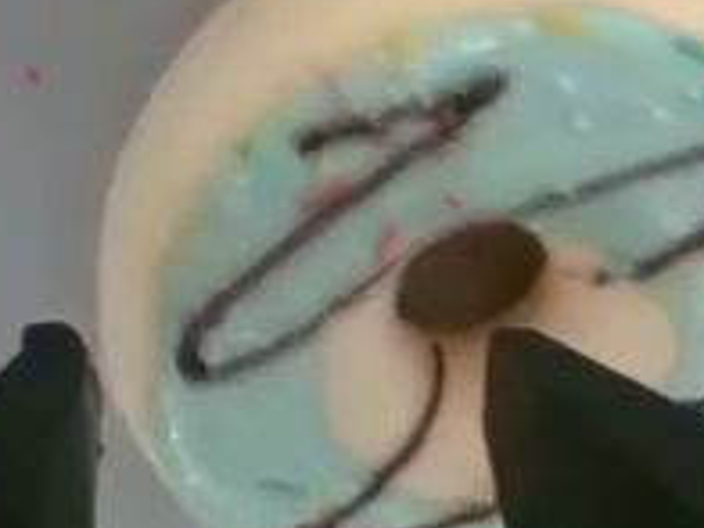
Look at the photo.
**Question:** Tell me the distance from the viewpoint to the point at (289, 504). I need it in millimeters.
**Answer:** about 122 mm

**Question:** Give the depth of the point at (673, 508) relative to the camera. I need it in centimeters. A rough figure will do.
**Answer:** about 8 cm

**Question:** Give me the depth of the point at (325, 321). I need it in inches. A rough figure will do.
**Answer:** about 4 in

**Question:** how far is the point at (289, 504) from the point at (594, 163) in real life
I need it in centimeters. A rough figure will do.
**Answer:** about 5 cm

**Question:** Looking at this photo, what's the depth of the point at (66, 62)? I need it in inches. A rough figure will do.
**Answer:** about 5 in

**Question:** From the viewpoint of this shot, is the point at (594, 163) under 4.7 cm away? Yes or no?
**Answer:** no

